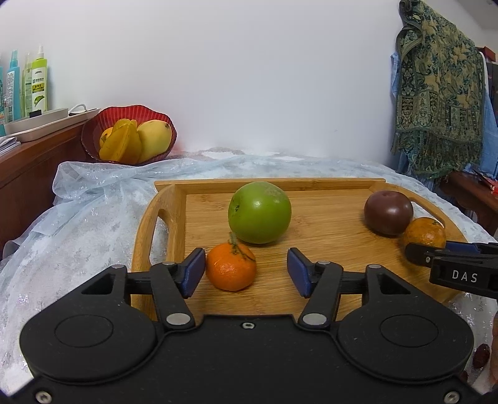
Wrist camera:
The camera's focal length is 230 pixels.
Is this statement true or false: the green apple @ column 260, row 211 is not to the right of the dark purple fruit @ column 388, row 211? True.
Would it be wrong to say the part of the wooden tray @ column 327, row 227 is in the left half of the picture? Yes.
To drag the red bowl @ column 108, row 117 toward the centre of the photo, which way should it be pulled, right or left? Right.
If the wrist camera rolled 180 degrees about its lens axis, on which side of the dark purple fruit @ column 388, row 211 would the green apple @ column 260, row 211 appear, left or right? Right.
